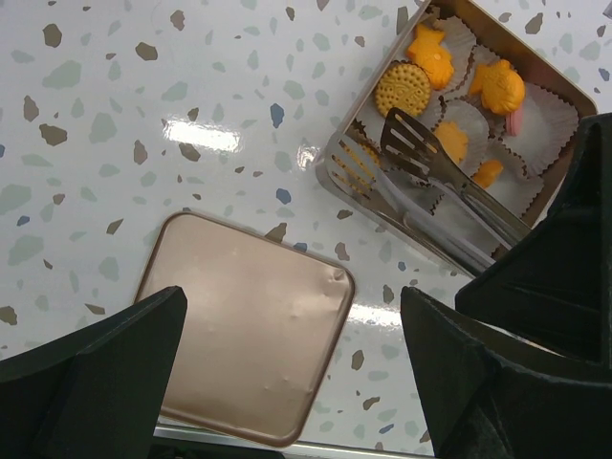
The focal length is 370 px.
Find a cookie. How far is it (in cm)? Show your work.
Pixel: (404, 86)
Endpoints: (375, 89), (430, 89)
Size in the image = 430 − 375 = 55 px
True size ≈ 4.8 cm
Depth = focal length × true size ÷ size in the image = 370 × 4.8 ÷ 55 = 32.3 cm
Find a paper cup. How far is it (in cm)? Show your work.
Pixel: (549, 119)
Endpoints: (520, 156), (557, 97)
Size in the image = √((557 − 520)² + (156 − 97)²) = 70 px
True size ≈ 6.1 cm
Depth = focal length × true size ÷ size in the image = 370 × 6.1 ÷ 70 = 32.2 cm
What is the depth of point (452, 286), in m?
0.37
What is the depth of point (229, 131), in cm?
33.3
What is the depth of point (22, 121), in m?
0.31
